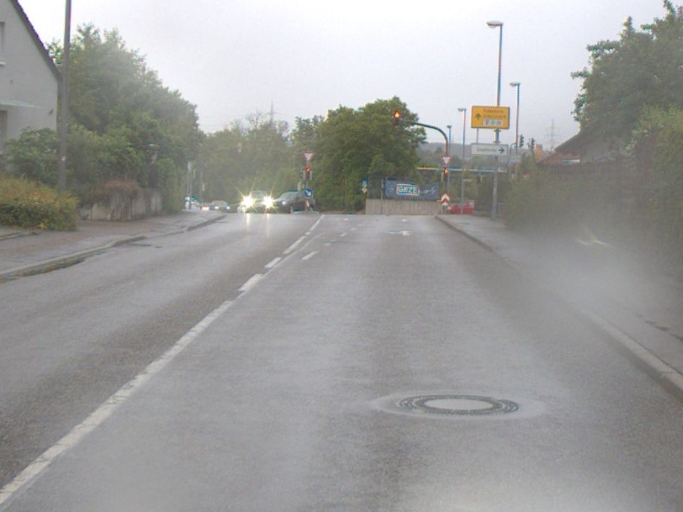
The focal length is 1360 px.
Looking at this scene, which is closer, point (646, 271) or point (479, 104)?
point (646, 271)

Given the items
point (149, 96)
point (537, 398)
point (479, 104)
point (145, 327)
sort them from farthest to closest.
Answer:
point (149, 96) → point (479, 104) → point (145, 327) → point (537, 398)

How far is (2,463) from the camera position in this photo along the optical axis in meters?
7.27

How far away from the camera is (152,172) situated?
44.9 metres

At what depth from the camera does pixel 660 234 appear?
18367 millimetres

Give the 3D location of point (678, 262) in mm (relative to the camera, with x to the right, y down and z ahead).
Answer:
(4423, 91, 17662)

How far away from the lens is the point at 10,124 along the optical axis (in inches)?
1754

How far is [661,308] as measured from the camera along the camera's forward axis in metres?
14.2

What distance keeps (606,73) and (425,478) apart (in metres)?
20.1

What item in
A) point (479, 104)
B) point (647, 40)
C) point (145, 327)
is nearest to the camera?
point (145, 327)

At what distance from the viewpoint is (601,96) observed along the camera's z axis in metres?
25.3

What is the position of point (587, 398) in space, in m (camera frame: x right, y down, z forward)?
(1.67, 0.92, 9.20)

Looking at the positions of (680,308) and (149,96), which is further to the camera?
(149,96)

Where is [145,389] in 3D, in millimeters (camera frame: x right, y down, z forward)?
(-1342, 873, 9515)

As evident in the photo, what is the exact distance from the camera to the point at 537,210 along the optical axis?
3311 cm

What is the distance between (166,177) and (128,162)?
30.0 ft

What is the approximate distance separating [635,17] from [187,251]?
9548mm

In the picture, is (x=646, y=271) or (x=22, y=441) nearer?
(x=22, y=441)

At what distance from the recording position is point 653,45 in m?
25.5

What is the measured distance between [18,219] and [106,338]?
18.4 metres

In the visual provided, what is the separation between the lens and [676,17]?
26.5m

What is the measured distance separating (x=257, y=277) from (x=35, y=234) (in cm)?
1032

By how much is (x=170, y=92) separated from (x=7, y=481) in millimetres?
57106
